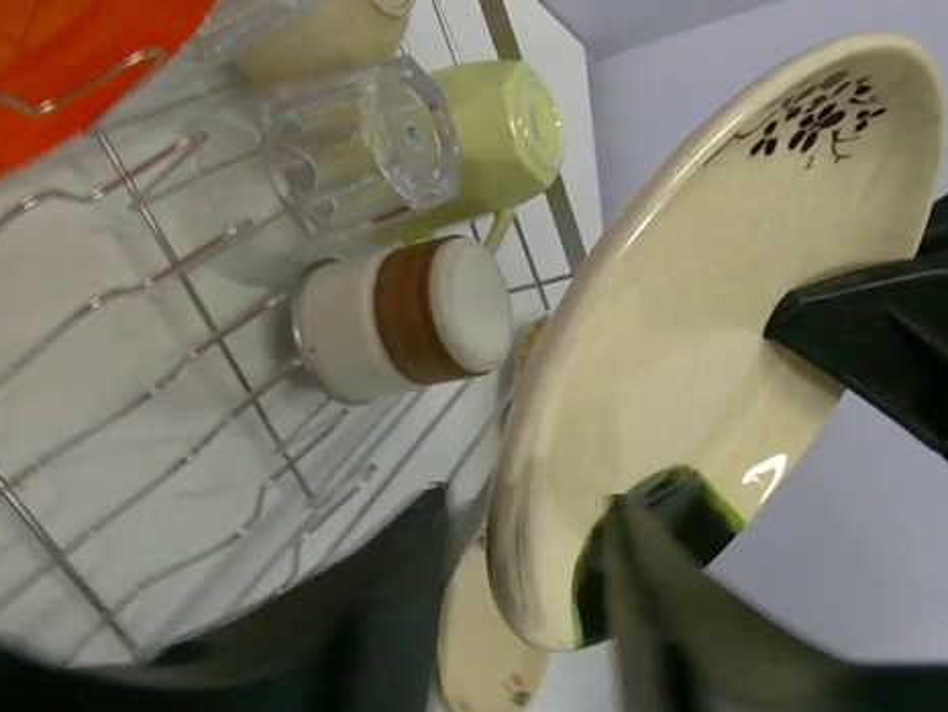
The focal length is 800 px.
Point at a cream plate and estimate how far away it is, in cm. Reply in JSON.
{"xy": [804, 184], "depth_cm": 17.6}
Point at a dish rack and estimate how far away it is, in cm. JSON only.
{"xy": [135, 470], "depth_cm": 33.1}
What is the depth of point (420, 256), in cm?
36.6
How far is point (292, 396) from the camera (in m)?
0.413
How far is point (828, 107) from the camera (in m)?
0.153
